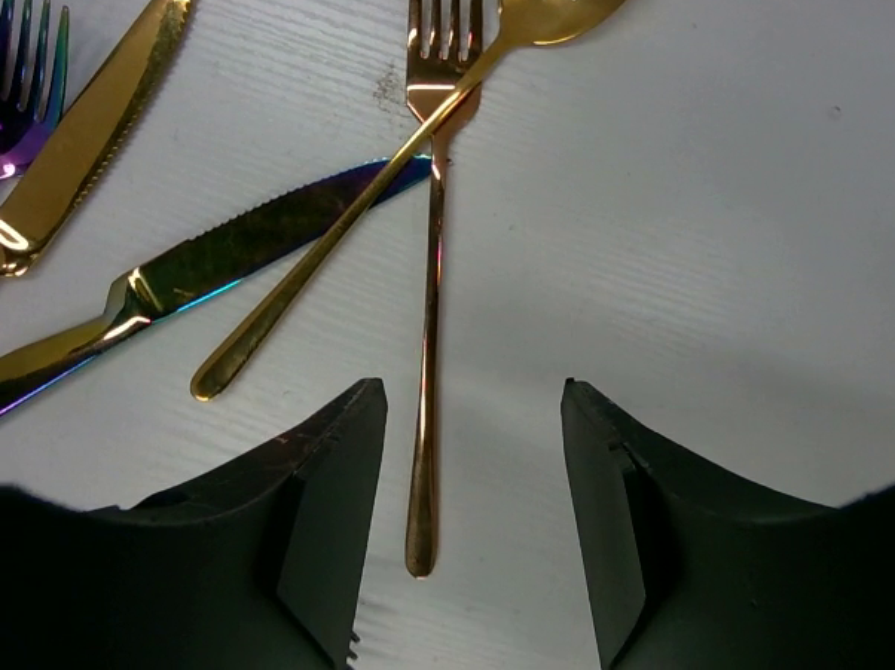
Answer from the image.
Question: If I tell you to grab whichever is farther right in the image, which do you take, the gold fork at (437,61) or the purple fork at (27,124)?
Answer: The gold fork.

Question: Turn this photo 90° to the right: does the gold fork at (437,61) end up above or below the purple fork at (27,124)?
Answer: Below.

